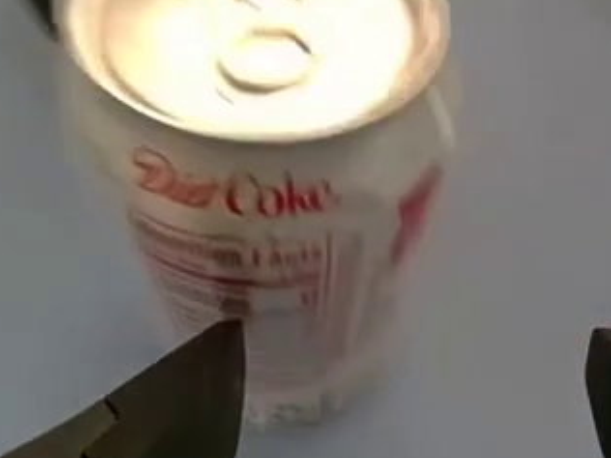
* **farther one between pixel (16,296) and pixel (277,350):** pixel (16,296)
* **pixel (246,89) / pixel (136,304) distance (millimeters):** 123
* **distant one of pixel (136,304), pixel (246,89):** pixel (136,304)
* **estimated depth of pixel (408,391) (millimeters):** 189
